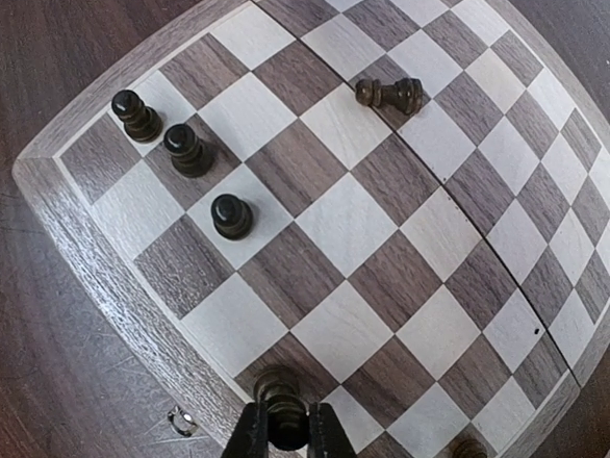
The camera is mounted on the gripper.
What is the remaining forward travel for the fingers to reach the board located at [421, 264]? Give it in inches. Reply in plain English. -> The approach-axis offset between the TCP and the board located at [421, 264] is 2in.
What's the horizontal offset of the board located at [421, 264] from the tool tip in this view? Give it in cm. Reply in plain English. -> I need to move sideways to line up with the board located at [421, 264], and the move is 6cm right.
